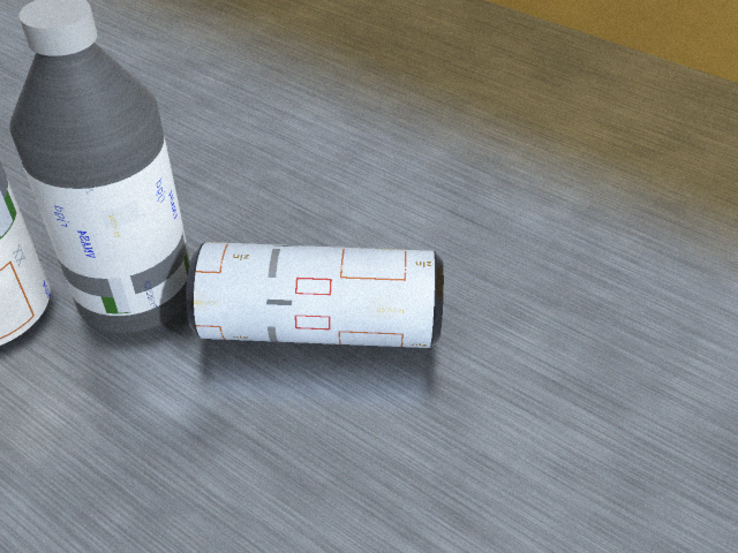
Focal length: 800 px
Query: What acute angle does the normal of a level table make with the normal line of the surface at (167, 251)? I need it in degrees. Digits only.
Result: 90
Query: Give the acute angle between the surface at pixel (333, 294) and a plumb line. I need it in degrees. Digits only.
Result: 49
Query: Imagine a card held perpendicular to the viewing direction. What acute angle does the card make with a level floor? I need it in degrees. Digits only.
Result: 44
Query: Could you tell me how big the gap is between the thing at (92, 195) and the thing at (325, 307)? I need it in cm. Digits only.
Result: 1.0
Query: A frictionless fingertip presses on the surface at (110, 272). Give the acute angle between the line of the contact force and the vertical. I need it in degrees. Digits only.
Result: 90
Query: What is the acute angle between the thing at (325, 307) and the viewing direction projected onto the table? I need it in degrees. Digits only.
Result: 88
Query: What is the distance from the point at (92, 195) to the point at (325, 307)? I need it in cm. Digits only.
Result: 12.6
